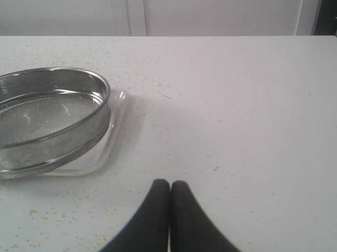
Horizontally, the tray located at (113, 132) is offset from the gripper to the left.
In the pointing direction, the distance still to close between the jaws and the sieve located at (42, 119) is 32.0 cm.
With respect to the gripper tips, the lateral displacement of the sieve located at (42, 119) is 18.4 cm to the left.
Depth-wise, along the approach, the tray located at (113, 132) lies in front of the fingers by 28.2 cm.
